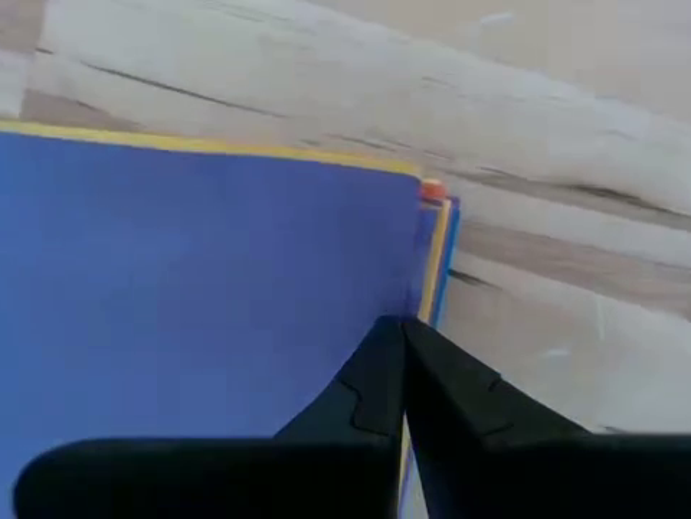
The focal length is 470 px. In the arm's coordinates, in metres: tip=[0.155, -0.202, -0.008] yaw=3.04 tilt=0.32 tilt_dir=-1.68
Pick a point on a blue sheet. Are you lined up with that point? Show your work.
Blue sheet: pixel (151, 287)
Spot straight below the gripper: (406, 335)
Error right in the image ~ -0.063 m
Error up in the image ~ 0.012 m
Image right, in the arm's axes = (cos(yaw), sin(yaw)) = (cos(3.04), sin(3.04)) = (-0.995, 0.101)
Image up, in the arm's axes = (-sin(yaw), cos(yaw)) = (-0.101, -0.995)
Move = error right * image right + error up * image up = -0.063 * (-0.995, 0.101) + 0.012 * (-0.101, -0.995) = (0.061, -0.018) m
Goal = tip + move = (0.155, -0.202) + (0.061, -0.018) = (0.216, -0.220) m
Length of the move = sqrt(0.061**2 + (-0.018)**2) = 0.064 m
Lined up (within 0.02 m)? 0.064 >= 0.02, so no
